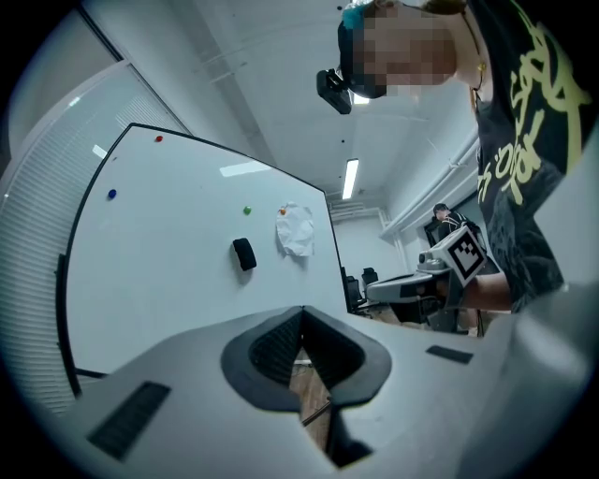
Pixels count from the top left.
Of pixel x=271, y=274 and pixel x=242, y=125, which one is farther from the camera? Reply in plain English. In terms of distance to the camera, between pixel x=242, y=125 and pixel x=271, y=274 the larger belongs to pixel x=242, y=125.
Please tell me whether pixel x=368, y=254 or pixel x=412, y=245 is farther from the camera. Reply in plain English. Measured from the camera, the farther of pixel x=368, y=254 and pixel x=412, y=245 is pixel x=368, y=254.
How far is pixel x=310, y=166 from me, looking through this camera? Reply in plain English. Measured from the camera, pixel x=310, y=166 is 9.5 ft away.
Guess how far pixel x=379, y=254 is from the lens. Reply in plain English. In this image, the depth of pixel x=379, y=254 is roughly 10.6 ft.
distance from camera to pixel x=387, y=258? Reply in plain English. The camera sees pixel x=387, y=258 at a depth of 10.4 ft.
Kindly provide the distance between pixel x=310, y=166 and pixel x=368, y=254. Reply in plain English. The distance of pixel x=310, y=166 from pixel x=368, y=254 is about 8.2 ft.
